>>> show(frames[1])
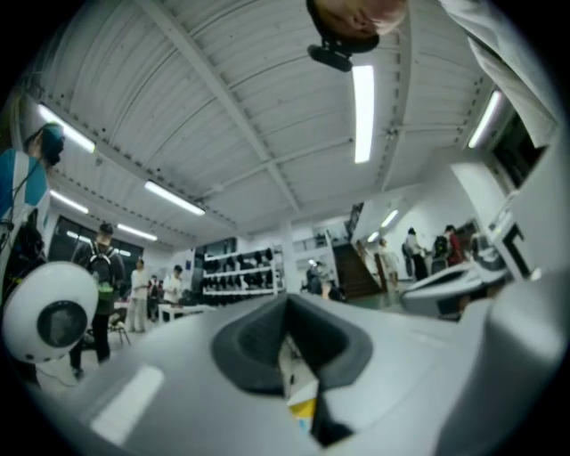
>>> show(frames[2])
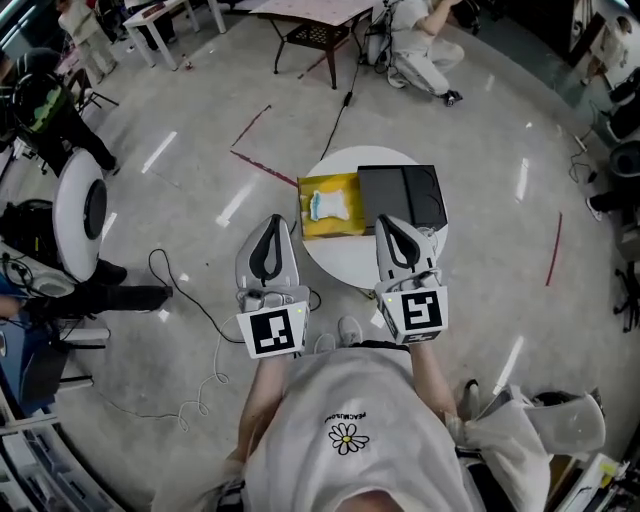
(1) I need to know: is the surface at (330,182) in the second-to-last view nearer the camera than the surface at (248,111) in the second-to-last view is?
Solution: No
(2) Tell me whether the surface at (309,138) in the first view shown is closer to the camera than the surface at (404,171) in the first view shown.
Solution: Yes
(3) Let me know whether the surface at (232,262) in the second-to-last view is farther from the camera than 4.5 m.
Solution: No
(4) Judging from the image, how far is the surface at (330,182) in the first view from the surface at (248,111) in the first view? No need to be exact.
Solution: About 2.0 m
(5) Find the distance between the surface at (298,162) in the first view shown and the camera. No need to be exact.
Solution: About 2.1 m
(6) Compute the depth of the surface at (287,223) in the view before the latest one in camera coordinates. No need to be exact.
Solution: About 3.3 m
